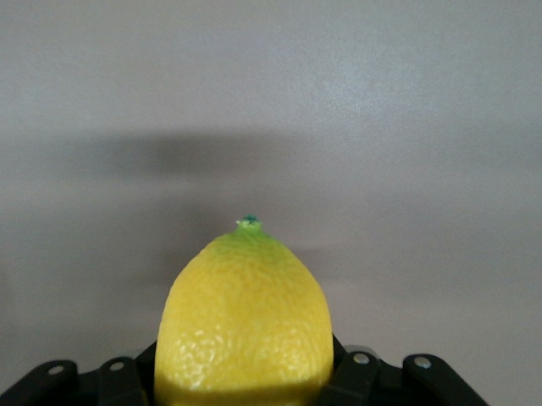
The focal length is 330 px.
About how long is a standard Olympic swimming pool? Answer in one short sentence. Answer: A standard Olympic swimming pool is 50 metres long.
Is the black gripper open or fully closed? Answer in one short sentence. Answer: It is open, with its fingers apart on either side of the lemon.
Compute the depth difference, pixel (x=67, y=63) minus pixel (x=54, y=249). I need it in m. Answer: -0.033
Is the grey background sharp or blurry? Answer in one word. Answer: Blurry
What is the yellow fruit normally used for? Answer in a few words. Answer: Flavouring food and drinks
